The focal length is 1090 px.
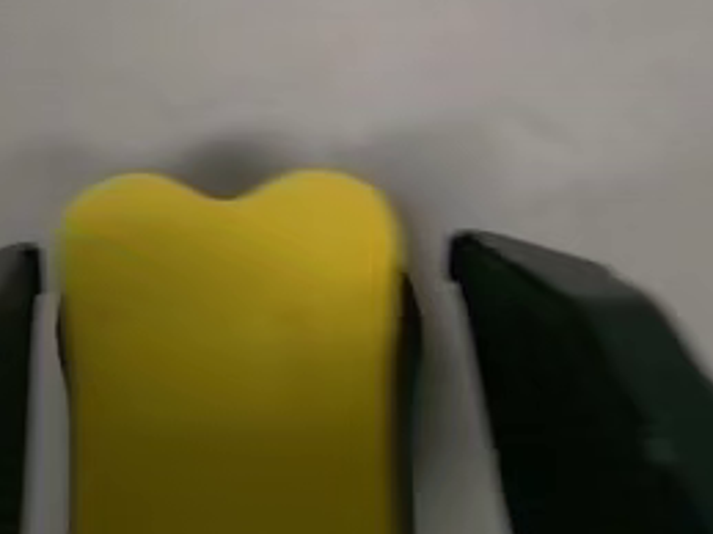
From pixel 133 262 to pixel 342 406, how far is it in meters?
0.02

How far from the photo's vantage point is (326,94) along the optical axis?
115 millimetres

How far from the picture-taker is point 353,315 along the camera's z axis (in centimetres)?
9.7

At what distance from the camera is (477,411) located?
122 millimetres

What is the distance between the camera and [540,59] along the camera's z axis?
0.390ft

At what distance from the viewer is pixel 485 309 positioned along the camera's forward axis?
99mm

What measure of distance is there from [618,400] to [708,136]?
5.1 centimetres

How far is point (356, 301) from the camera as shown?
3.82 inches

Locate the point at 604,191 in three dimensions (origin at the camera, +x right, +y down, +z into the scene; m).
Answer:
(0.025, -0.008, 0.118)

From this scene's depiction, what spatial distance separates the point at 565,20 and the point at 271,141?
34mm

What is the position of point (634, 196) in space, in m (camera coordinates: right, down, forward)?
(0.028, -0.007, 0.118)

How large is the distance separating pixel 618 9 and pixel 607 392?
2.18 inches

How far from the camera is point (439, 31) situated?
0.386 feet

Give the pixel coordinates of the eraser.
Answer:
(229,463)

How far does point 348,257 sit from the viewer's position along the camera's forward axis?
98 mm
